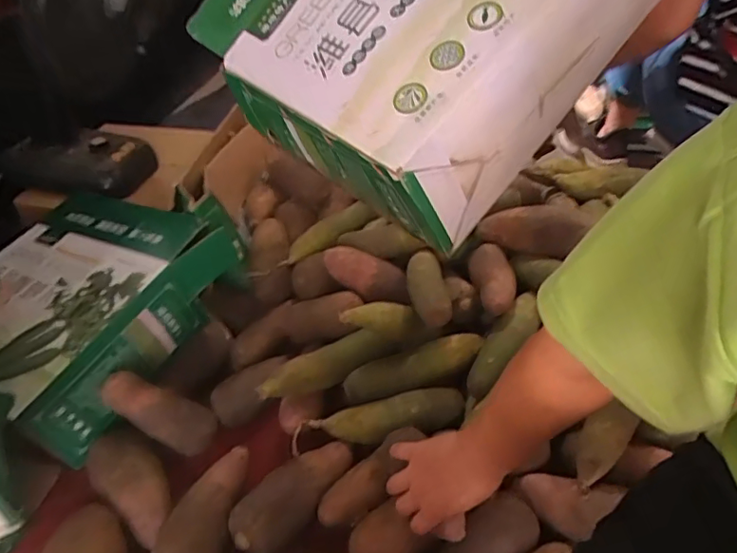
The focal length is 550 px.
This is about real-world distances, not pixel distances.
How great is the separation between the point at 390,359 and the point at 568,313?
46.8 cm

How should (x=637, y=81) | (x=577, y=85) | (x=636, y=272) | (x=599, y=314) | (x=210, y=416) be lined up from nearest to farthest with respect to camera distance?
(x=636, y=272) → (x=599, y=314) → (x=577, y=85) → (x=210, y=416) → (x=637, y=81)

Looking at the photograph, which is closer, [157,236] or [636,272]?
[636,272]

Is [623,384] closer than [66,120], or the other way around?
[623,384]

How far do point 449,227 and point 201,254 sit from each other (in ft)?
1.589

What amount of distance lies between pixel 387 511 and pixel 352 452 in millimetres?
141

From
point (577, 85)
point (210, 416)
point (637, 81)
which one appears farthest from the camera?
point (637, 81)

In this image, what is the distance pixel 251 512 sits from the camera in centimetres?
63.4

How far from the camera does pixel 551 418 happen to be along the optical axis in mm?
429

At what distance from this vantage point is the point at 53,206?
101.7cm

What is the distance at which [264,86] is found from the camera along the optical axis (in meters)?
0.503

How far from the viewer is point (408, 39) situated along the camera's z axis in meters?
0.444

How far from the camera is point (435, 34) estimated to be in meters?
0.433

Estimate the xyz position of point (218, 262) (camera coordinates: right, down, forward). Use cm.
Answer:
(-24.3, -2.2, 89.5)

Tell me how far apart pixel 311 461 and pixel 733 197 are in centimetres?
60.8

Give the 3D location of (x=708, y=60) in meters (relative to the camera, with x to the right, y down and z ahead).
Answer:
(0.593, -0.377, 0.962)

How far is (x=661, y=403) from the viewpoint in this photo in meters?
0.321

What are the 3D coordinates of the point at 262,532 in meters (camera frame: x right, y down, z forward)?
(-0.119, 0.288, 0.621)

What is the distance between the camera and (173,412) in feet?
2.465

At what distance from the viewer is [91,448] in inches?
28.07

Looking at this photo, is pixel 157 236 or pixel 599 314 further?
pixel 157 236

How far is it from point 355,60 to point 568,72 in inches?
7.13

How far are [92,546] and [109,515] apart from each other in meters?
0.045
